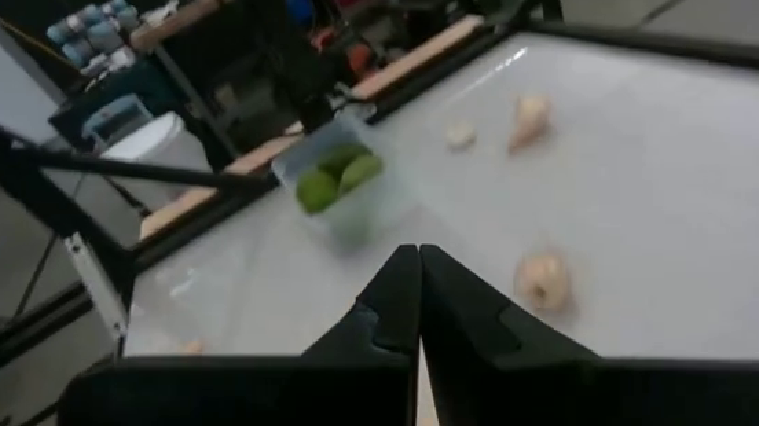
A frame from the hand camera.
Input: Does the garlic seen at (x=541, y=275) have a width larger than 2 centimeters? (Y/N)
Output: Y.
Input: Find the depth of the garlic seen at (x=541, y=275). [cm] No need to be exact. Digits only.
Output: 32
